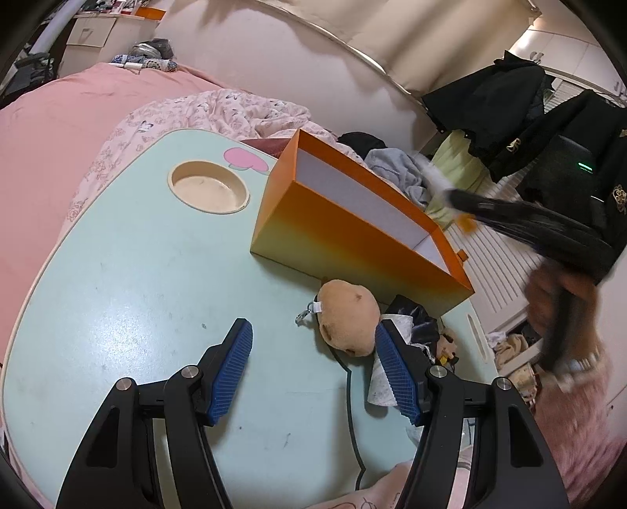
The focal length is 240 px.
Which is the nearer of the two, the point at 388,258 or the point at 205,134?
the point at 388,258

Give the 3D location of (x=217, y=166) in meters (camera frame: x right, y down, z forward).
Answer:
(-0.097, -0.098, 0.221)

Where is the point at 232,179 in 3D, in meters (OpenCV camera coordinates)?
(-0.081, -0.085, 0.227)

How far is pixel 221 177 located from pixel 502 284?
926 mm

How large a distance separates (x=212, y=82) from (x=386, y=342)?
57.64 inches

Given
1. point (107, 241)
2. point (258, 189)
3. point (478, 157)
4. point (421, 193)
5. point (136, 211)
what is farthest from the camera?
point (421, 193)

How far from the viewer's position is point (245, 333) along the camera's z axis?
10.5cm

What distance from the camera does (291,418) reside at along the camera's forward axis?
113 mm

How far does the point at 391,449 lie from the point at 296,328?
11.7 cm

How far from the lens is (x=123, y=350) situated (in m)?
0.085

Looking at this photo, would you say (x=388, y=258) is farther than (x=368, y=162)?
No

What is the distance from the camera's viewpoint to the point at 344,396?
0.465ft

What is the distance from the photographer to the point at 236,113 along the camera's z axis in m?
0.685

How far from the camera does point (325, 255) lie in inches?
7.13

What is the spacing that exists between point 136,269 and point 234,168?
0.536 ft

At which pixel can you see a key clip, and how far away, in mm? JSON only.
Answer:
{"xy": [347, 321], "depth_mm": 150}

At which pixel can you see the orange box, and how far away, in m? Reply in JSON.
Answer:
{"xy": [353, 235], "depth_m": 0.166}

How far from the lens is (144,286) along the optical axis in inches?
4.41

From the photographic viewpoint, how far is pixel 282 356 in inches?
5.41

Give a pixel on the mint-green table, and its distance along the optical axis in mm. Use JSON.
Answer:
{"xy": [137, 294], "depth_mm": 107}
